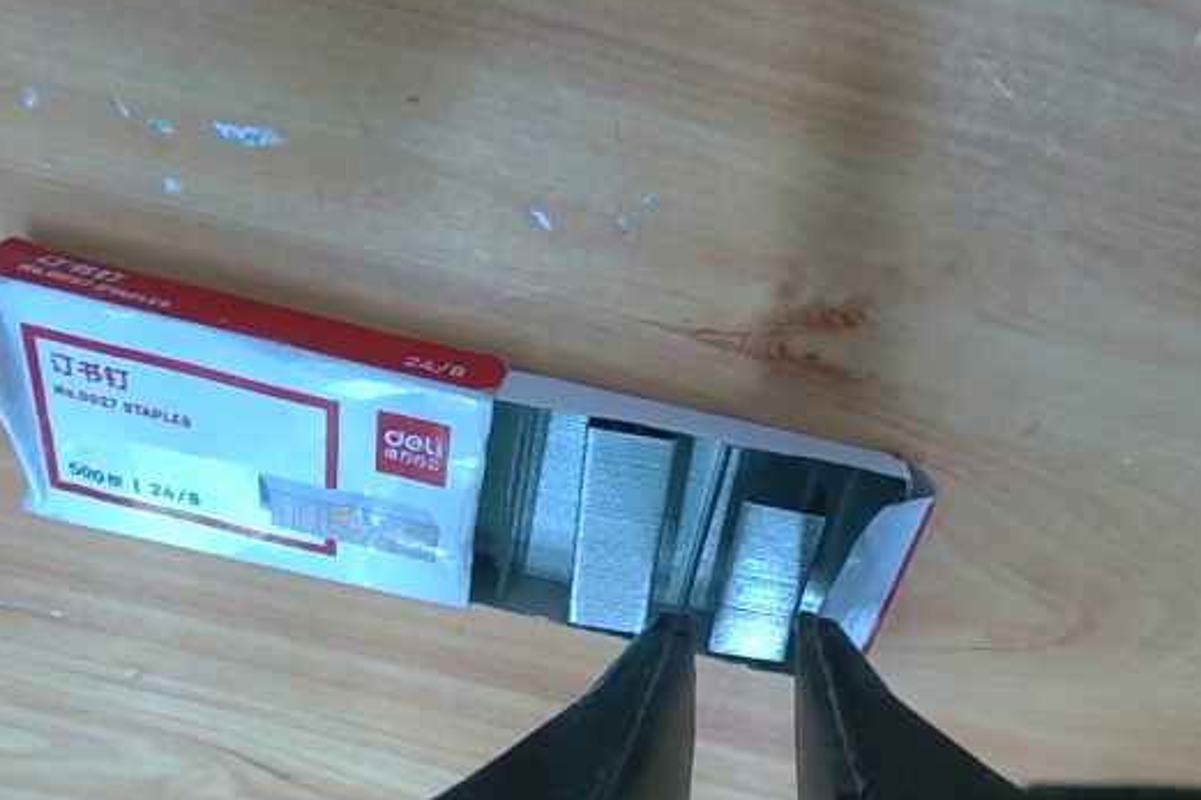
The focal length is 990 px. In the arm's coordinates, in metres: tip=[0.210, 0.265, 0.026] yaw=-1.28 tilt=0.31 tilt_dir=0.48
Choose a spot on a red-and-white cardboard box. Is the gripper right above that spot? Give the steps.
Red-and-white cardboard box: pixel (252, 432)
Going straight down, the gripper lands at: (705, 620)
Error right in the picture ≈ -0.061 m
Error up in the picture ≈ 0.033 m
Picture right, in the arm's axes = (cos(yaw), sin(yaw)) = (cos(-1.28), sin(-1.28)) = (0.287, -0.958)
Picture up, in the arm's axes = (-sin(yaw), cos(yaw)) = (0.958, 0.287)
Move = error right × picture right + error up × picture up = -0.061 × (0.287, -0.958) + 0.033 × (0.958, 0.287) = (0.014, 0.068) m
Target = tip + move = (0.210, 0.265) + (0.014, 0.068) = (0.224, 0.333) m
Distance to move = √(0.014² + 0.068²) = 0.069 m
Lined up (within 0.02 m)? 0.069 ≥ 0.02, so no
